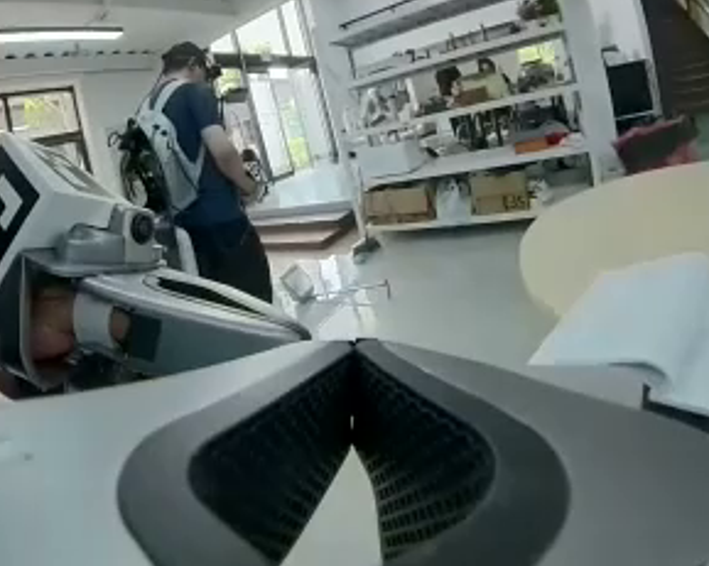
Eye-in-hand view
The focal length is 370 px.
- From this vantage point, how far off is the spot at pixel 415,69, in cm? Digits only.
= 254.9
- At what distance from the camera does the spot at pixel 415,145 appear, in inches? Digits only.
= 113.4
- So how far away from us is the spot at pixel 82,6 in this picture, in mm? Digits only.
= 2095
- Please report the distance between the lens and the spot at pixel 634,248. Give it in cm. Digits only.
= 60.4
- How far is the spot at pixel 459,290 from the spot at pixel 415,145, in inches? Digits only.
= 53.5
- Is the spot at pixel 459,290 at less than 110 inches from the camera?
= Yes.
